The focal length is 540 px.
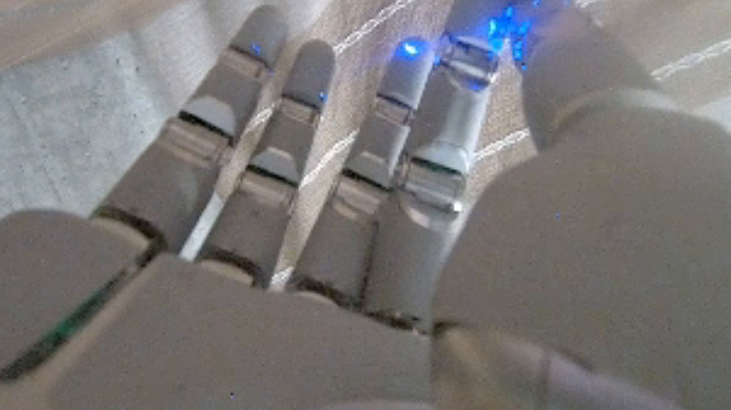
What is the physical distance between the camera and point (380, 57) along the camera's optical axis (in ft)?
2.277

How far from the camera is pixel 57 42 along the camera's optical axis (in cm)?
58.8

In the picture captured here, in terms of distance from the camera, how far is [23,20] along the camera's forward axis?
16.99 inches

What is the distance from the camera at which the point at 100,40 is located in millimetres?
729

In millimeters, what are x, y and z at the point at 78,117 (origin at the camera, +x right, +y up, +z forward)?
(-389, 111, 728)

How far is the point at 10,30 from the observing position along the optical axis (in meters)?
0.449

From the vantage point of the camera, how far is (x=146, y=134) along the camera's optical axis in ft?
2.771

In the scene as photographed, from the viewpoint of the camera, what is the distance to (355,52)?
0.702 metres

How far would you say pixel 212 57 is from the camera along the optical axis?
2.495 ft

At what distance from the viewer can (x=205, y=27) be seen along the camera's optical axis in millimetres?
749
